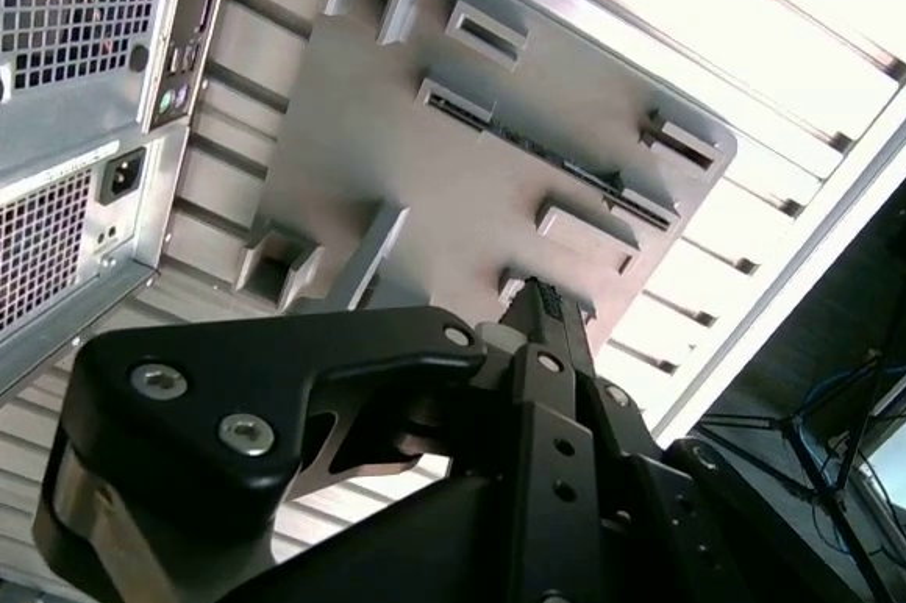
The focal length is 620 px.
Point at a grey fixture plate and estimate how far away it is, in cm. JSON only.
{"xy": [363, 144], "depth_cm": 32.6}
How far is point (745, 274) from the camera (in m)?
0.36
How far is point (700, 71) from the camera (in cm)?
30.6
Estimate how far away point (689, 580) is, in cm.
7.9
